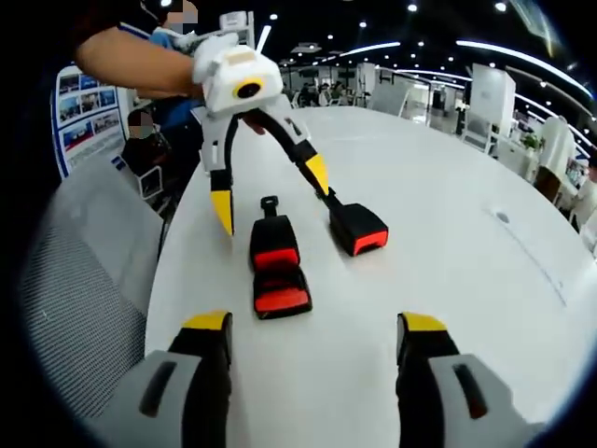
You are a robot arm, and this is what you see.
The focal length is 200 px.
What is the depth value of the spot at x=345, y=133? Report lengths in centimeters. Around 64.5 cm
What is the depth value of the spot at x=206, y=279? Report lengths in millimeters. Around 203 mm
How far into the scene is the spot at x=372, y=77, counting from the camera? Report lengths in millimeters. Around 4685 mm
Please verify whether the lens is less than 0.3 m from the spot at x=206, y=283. Yes
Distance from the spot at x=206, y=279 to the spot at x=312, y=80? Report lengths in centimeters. Around 671.0 cm
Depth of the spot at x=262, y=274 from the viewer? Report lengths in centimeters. Around 17.6 cm
